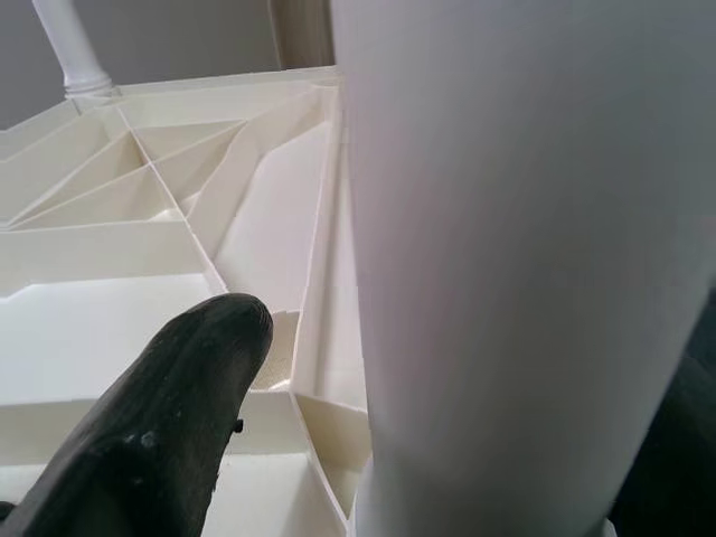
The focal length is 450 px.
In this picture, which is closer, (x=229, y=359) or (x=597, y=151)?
(x=597, y=151)

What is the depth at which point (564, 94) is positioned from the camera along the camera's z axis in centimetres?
3.6

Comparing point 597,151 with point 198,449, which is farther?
point 198,449

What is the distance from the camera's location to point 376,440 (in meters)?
0.07

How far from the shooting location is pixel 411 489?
6.4cm

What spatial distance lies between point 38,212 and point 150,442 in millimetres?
244

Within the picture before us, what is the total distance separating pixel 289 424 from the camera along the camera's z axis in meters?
0.12

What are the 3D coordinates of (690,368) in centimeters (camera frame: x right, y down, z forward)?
(4.7, 1.5, 6.2)

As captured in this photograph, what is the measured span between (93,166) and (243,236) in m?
0.14

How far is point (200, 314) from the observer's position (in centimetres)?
7.9

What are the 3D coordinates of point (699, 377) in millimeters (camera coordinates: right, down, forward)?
(47, 16, 60)

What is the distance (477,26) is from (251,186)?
0.28m

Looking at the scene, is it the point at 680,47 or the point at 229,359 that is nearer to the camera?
the point at 680,47

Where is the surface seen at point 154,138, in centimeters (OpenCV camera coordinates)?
(-15.8, -9.7, 35.3)

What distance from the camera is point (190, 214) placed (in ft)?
0.76

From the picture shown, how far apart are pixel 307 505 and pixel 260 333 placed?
5.6 cm

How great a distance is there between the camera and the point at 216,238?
23.5 cm

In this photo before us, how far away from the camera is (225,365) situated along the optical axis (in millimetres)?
73

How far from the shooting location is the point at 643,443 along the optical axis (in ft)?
0.19

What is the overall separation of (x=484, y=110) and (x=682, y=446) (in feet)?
0.16
